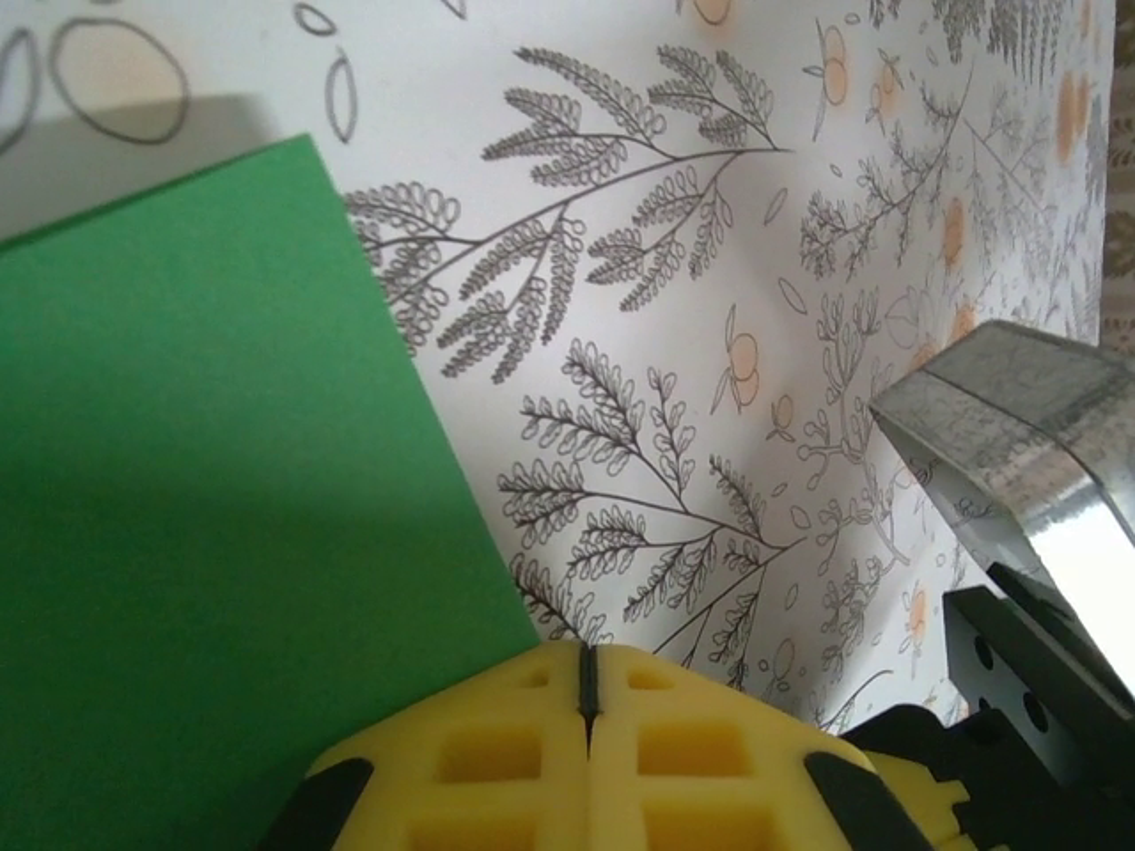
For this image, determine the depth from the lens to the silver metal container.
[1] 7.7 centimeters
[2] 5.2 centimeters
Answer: 1
